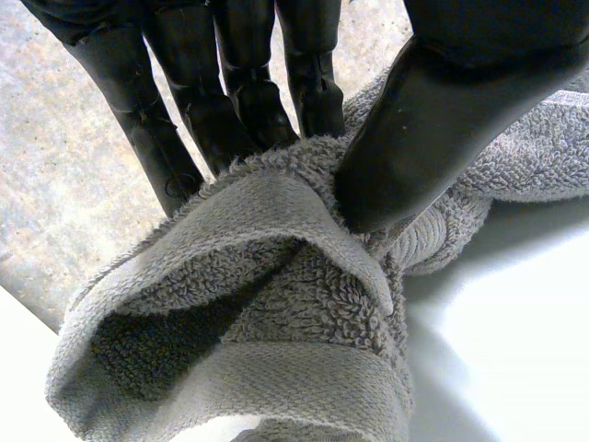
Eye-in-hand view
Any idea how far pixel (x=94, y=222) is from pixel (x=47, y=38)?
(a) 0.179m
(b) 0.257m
b
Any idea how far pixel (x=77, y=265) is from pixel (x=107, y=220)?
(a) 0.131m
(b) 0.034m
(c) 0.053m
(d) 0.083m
d
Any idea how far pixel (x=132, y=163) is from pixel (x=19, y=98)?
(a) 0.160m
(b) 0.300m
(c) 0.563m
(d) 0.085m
a
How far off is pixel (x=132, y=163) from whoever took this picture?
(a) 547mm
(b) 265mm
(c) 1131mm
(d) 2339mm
a
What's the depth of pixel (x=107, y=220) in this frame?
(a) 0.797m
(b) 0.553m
b
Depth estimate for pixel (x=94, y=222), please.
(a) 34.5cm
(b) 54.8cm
b
